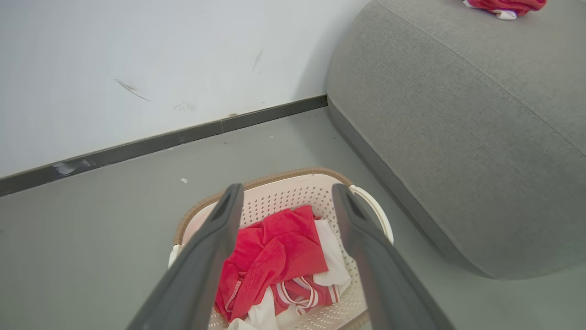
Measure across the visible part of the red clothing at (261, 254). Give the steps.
Real size ≈ 10.3 cm
Edges: (247, 228), (277, 283)
Size in the image = sqrt((277 - 247)^2 + (283 - 228)^2) = 63 px
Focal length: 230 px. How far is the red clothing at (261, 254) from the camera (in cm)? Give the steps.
Depth = focal length * real size / size in the image = 230 * 10.3 / 63 = 37.6 cm
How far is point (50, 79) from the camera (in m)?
0.331
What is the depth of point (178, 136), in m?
0.539
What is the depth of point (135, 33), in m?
0.343
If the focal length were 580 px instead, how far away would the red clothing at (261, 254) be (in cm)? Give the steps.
Depth = focal length * real size / size in the image = 580 * 10.3 / 63 = 94.8 cm
